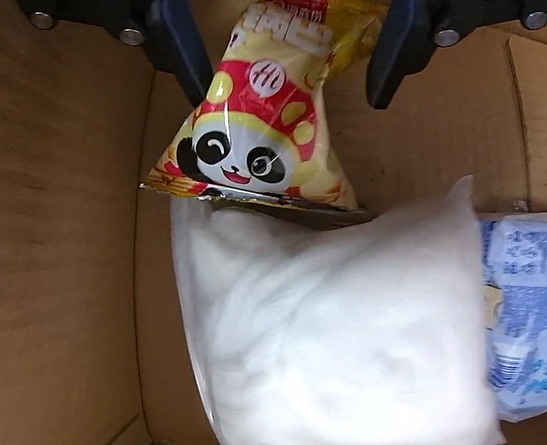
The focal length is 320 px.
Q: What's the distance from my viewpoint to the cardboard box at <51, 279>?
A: 0.090 m
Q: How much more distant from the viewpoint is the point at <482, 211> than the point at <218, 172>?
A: 0.022 m
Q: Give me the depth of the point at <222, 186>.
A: 0.087 m
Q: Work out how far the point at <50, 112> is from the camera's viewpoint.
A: 0.087 m
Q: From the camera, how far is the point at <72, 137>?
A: 0.098 m
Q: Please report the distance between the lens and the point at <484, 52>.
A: 0.107 m
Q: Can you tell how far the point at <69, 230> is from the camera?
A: 0.098 m
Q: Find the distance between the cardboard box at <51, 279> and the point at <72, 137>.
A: 0.050 m
